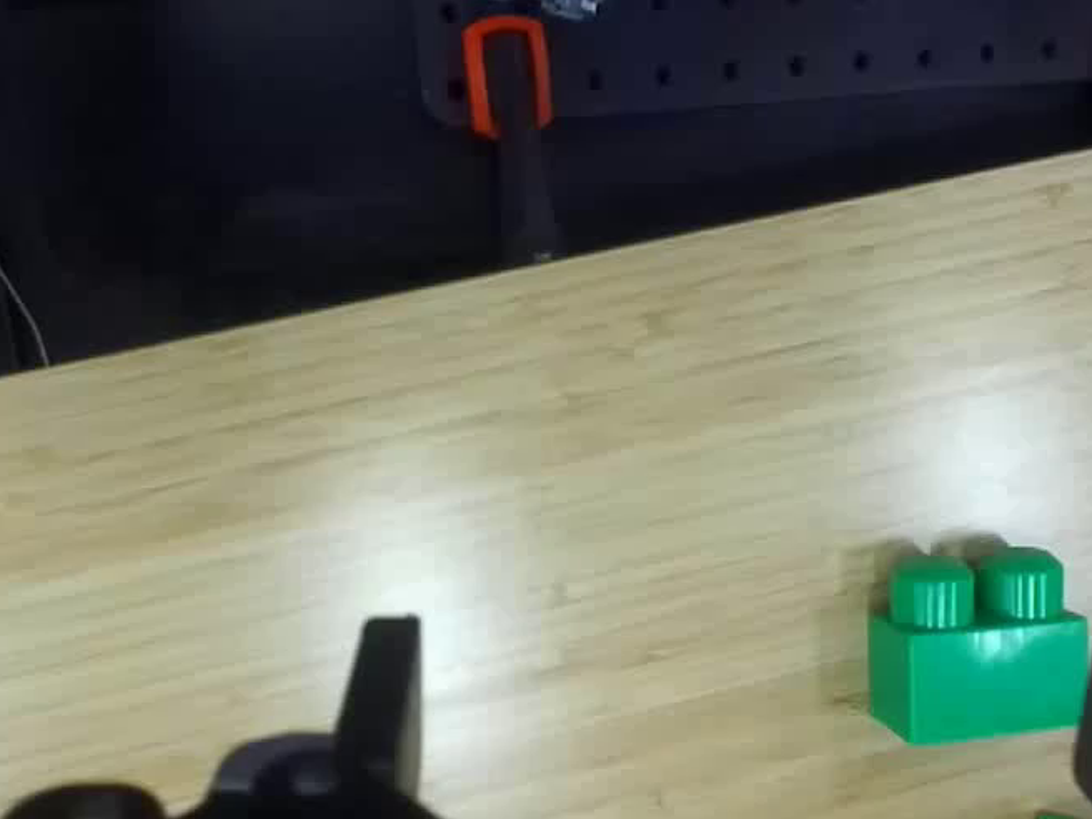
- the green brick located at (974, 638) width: 0.070m
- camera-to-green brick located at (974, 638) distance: 0.403m
